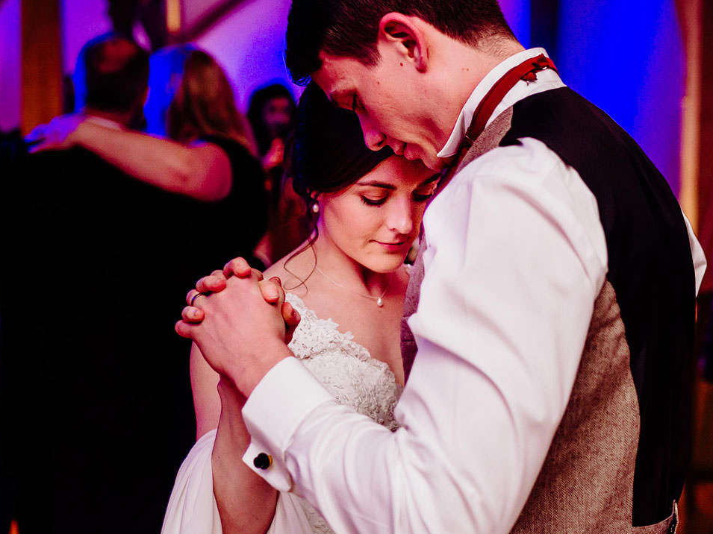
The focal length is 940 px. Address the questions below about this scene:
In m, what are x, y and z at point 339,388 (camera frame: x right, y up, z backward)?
(-0.03, -0.18, -1.41)

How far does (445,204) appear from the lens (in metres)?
0.79

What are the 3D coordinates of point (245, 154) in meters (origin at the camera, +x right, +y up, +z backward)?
(-0.27, 0.27, -2.25)

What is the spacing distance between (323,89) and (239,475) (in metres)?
0.46

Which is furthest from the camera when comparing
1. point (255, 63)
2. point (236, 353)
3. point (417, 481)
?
point (255, 63)

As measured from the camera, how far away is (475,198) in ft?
2.48

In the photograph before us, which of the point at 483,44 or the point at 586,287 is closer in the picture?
the point at 586,287

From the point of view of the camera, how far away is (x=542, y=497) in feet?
2.80

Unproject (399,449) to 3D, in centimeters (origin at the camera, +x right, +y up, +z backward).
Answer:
(3, -14, -74)

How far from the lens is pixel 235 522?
1.16 metres

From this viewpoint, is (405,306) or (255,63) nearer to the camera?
(405,306)

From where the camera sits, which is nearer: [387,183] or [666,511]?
[666,511]

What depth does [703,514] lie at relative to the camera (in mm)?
3871

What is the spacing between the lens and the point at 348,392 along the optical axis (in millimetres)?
1408

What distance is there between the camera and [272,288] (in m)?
0.92

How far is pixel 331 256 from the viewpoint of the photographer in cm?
156

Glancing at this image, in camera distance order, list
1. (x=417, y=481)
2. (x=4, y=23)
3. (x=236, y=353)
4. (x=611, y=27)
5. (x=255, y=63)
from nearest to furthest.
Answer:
1. (x=417, y=481)
2. (x=236, y=353)
3. (x=255, y=63)
4. (x=611, y=27)
5. (x=4, y=23)

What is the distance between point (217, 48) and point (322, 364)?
13.5 meters

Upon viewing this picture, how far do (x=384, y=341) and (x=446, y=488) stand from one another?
0.81 m

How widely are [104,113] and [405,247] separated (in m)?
0.98

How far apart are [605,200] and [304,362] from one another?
755mm

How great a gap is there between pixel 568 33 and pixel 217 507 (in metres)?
3.29

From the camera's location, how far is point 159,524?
228cm
